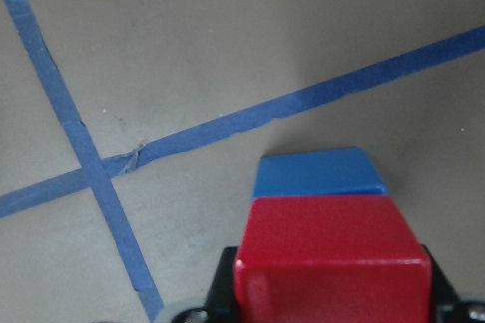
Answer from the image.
- In the gripper's frame, what's the up/down move from the current aim to the red block near column 332, row 267? No need to be exact.
- Up: 2 cm.
- How far off is the red block near column 332, row 267 from whoever took this picture? No need to be exact.
- 12 cm.
